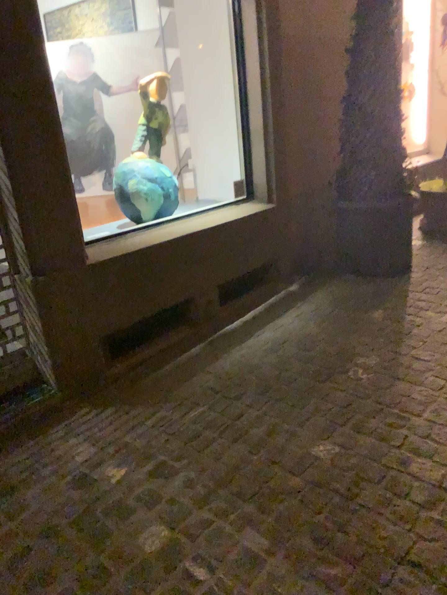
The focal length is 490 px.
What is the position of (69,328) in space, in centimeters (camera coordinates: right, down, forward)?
(-71, 17, 227)

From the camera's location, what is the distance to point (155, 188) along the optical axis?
2986mm

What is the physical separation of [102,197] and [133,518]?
119 inches

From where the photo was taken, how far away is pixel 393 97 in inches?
122

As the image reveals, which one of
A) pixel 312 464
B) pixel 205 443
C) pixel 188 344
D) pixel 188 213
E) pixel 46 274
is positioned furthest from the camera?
pixel 188 213

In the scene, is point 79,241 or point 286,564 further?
point 79,241

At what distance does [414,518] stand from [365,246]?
82.8 inches

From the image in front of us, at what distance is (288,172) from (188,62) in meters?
1.10

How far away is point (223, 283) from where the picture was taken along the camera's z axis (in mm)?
3295

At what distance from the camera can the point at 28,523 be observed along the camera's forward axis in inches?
66.4

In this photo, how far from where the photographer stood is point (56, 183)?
6.97 ft

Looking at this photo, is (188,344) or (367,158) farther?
(367,158)

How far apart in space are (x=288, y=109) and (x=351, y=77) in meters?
0.51

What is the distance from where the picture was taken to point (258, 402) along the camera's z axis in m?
2.21

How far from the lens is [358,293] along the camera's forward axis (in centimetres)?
320

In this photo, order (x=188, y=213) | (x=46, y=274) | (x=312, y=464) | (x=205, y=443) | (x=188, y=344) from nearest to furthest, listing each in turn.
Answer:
(x=312, y=464)
(x=205, y=443)
(x=46, y=274)
(x=188, y=344)
(x=188, y=213)

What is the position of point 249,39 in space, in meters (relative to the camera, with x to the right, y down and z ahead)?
(0.17, -1.60, 3.09)

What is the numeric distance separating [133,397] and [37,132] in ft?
4.15

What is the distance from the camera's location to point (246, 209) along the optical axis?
3.26m

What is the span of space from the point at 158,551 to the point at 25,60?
1871 mm

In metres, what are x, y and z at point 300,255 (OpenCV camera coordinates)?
(0.59, -0.27, 3.71)

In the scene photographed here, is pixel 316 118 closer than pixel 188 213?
No

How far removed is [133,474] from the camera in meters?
1.86
